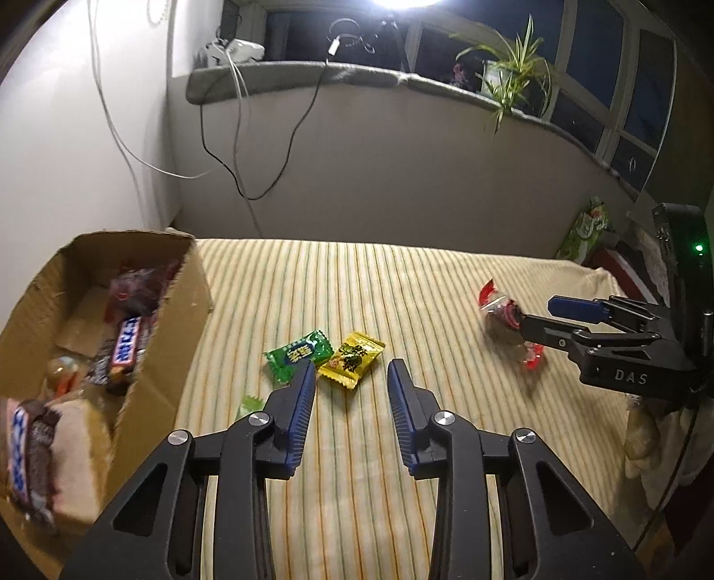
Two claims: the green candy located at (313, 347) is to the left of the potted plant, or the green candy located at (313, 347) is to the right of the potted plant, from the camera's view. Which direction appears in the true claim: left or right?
left
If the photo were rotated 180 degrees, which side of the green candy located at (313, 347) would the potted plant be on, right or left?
left
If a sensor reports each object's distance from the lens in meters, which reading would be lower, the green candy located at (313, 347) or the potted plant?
the green candy
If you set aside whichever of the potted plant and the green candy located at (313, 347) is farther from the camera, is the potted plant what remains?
no
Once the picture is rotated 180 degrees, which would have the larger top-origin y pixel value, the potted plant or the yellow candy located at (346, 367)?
the potted plant
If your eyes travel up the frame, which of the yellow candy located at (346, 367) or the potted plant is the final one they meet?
the potted plant
